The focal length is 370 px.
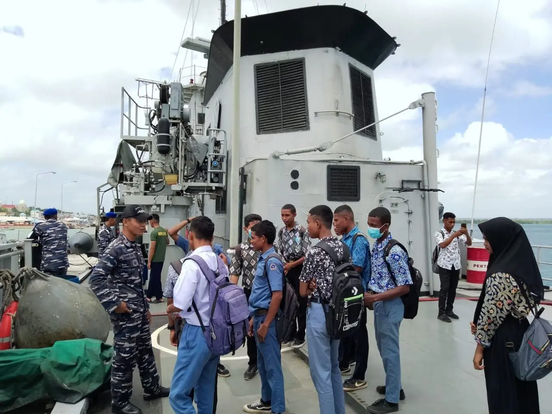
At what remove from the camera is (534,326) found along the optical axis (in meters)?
2.13

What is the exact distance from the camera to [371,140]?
8.91 metres

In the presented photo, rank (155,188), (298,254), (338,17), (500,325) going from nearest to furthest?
(500,325), (298,254), (338,17), (155,188)

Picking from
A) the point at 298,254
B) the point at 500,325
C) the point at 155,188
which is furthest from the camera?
the point at 155,188

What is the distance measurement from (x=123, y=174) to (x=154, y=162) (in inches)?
102

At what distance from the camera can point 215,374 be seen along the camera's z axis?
285 centimetres

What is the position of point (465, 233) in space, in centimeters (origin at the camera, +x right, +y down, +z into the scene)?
(291, 41, 571)

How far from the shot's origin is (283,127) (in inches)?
319

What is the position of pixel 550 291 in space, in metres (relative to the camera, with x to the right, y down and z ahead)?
(6.06, 1.86, 8.20)

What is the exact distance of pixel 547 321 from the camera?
219 centimetres

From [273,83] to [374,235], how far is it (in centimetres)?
587

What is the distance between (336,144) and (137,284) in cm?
547

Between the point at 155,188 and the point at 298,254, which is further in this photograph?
the point at 155,188

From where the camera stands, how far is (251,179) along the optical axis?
7020mm

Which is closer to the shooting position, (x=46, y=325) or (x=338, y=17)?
(x=46, y=325)

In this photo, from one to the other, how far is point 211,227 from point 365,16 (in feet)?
22.7

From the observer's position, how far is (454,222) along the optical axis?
5.70m

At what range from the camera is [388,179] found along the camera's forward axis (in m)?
7.24

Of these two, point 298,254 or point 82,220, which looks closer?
point 298,254

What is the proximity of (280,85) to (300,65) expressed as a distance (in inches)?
23.6

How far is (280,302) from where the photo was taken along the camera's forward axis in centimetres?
301

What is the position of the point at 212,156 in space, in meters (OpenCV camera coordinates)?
(-1.43, -1.13, 8.38)

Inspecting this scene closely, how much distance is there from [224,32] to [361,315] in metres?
7.57
